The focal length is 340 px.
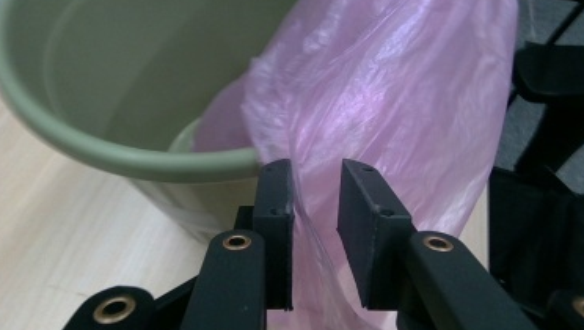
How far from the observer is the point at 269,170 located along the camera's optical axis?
0.101m

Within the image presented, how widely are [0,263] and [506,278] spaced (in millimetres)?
519

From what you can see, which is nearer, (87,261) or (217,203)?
(217,203)

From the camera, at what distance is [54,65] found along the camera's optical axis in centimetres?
18.8

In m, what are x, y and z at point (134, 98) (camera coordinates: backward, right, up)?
(-0.267, -0.125, 0.053)

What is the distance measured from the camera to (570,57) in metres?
0.452

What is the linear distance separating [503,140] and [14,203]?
4.353 ft

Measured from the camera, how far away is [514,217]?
0.448m

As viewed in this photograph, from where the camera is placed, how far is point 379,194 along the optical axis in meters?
0.086

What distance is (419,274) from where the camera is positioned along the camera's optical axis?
6.6 cm

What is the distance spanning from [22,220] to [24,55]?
0.717 feet

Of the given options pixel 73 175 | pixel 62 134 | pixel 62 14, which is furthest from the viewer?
pixel 73 175

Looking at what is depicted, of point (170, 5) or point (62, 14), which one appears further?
point (170, 5)

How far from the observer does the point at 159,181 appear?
127 millimetres

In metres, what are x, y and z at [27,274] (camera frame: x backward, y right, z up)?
(-0.288, -0.229, -0.094)

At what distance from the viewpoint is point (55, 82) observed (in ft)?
0.605

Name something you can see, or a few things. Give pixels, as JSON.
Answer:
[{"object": "bag", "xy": [391, 77]}]

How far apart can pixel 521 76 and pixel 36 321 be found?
0.584m
